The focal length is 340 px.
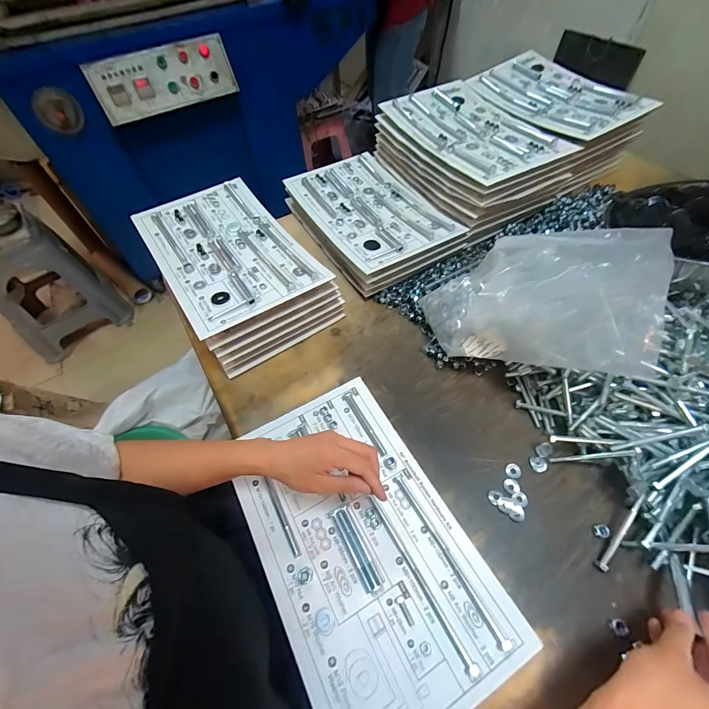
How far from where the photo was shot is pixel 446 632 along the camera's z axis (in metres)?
0.383

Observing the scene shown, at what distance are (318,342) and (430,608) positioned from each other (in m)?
0.428

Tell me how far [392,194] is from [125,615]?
2.688ft

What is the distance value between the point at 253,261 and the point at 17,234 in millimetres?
1272

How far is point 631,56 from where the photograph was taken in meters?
1.466

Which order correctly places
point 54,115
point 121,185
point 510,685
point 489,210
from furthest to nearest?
1. point 121,185
2. point 54,115
3. point 489,210
4. point 510,685

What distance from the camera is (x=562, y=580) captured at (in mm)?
413

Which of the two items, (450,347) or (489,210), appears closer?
(450,347)

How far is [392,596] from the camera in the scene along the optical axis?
1.337 feet

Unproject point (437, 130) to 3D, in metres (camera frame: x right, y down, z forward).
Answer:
(0.179, -0.484, 0.743)

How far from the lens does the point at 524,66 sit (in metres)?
0.946

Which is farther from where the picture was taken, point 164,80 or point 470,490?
point 164,80

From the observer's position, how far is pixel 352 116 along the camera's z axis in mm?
2245

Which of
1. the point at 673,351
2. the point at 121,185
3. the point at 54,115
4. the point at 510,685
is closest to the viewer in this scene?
the point at 510,685

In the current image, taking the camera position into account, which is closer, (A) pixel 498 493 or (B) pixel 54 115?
(A) pixel 498 493

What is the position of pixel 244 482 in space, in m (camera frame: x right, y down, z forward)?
(-0.155, 0.182, 0.486)

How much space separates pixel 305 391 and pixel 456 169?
535mm

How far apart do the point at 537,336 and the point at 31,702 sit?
0.578 metres

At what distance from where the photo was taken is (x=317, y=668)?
0.373 m

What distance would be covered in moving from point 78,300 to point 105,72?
1.118 metres

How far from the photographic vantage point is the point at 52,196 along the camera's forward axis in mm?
1671

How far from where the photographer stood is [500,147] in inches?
27.90

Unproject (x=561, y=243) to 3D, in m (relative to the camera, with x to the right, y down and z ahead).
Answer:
(0.302, -0.162, 0.500)
